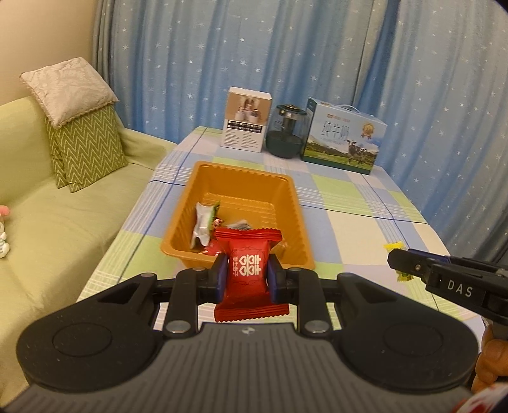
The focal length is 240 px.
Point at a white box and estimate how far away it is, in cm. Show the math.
Position in the image: (247, 108)
Endpoints: (224, 116), (267, 123)
Size in the image = sqrt((267 - 224)^2 + (123 - 116)^2) = 44 px
True size: about 13.4 cm
Distance from the camera = focal length * true size / size in the image = 240 * 13.4 / 44 = 73.1 cm
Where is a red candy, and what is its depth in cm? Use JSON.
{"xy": [246, 300], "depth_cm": 13.5}
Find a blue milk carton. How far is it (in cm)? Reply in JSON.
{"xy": [344, 138], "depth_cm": 73.1}
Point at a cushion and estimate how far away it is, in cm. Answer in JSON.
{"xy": [89, 142], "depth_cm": 94.0}
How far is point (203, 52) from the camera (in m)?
0.95
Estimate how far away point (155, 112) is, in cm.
122.4
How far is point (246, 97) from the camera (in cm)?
67.2
